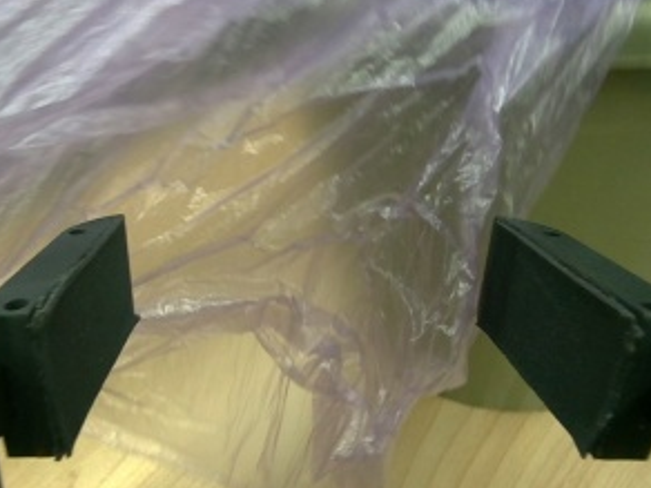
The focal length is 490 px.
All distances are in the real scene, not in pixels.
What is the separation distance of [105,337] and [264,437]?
179mm

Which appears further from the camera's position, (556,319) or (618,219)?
(618,219)

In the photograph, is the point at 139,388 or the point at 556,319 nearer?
the point at 556,319

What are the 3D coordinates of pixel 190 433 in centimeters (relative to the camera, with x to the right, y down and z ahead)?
(-7.2, 10.1, 25.0)

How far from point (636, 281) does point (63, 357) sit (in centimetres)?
9.1

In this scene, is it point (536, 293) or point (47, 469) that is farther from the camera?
point (47, 469)

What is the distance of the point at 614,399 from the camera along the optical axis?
0.077 m

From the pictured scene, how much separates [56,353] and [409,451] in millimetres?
205

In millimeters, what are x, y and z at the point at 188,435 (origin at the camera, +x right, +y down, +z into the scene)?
(-73, 101, 250)

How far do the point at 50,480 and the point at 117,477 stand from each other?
0.036 m

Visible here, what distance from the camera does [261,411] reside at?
256 millimetres

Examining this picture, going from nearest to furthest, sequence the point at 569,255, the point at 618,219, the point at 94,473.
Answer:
the point at 569,255
the point at 618,219
the point at 94,473

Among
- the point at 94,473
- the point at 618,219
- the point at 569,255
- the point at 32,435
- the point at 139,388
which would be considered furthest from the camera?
the point at 139,388

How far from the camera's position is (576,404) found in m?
0.084

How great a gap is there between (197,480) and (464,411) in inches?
5.39

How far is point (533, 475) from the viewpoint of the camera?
22.8cm

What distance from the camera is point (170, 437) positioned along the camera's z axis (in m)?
0.249

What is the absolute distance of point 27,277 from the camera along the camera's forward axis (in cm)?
7.3

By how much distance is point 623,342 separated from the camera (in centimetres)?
7.5

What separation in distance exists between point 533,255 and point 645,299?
2.0 cm

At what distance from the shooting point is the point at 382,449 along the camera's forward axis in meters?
0.232

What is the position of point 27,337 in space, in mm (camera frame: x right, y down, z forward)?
(-42, 13, 64)

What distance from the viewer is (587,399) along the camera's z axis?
0.082m
